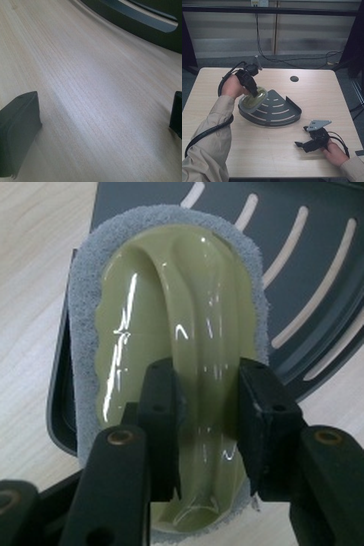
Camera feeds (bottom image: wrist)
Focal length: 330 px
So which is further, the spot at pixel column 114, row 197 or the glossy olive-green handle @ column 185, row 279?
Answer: spot at pixel column 114, row 197
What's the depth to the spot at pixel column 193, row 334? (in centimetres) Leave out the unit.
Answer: 9.6
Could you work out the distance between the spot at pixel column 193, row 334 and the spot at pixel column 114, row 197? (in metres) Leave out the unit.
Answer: 0.177
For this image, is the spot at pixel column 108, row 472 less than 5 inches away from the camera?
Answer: yes
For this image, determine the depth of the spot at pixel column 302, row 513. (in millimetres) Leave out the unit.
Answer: 74
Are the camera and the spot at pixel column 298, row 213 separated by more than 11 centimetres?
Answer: yes
